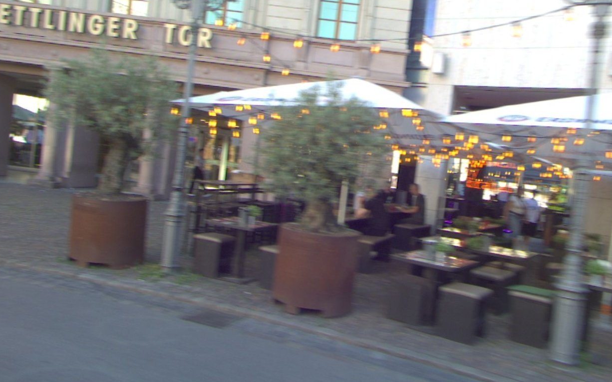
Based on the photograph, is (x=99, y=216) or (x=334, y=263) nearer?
(x=334, y=263)

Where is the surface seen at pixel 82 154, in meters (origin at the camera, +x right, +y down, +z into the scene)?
(-6.81, -1.09, 15.88)

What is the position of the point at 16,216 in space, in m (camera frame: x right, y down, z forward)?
(-5.33, 0.47, 9.73)

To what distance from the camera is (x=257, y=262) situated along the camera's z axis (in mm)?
7911

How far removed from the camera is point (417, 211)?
11.3 m

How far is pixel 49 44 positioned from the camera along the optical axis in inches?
575

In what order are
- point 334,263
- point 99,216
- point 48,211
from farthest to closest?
point 48,211 → point 99,216 → point 334,263

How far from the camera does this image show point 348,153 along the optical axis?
4798 millimetres

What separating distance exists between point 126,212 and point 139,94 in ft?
4.86

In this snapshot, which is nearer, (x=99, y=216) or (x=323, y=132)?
(x=323, y=132)

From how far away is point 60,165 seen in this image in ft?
50.0

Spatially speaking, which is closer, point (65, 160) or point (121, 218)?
point (121, 218)

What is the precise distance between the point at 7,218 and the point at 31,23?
7.62 meters

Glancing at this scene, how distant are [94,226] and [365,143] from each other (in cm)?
376

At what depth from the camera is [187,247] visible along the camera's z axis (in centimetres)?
858

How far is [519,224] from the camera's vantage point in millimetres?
12129

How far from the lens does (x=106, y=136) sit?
22.3 ft

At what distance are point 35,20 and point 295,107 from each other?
12.3 metres

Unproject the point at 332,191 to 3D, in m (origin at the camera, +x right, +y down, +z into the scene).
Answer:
(0.29, 0.00, 5.06)

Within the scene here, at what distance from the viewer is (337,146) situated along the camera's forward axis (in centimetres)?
498

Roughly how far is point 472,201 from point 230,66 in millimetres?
10605

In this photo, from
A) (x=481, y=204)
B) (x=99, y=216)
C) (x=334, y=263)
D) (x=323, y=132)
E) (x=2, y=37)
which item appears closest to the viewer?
(x=323, y=132)

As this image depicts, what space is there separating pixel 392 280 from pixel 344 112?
3.59m
